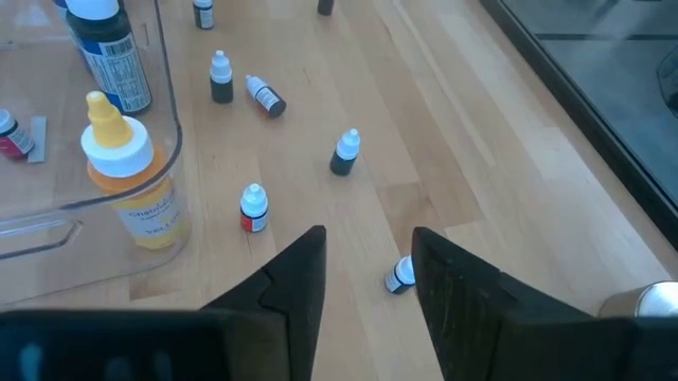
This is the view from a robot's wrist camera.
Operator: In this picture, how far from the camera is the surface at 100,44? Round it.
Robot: It's roughly 0.22 meters from the lens.
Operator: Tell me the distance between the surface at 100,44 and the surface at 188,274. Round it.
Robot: I get 0.16 meters.
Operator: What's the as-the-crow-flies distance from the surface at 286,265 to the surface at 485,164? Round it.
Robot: I get 0.32 meters.
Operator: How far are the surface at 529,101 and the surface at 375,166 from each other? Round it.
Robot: approx 0.25 meters
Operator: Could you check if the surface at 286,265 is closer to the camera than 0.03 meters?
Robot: No
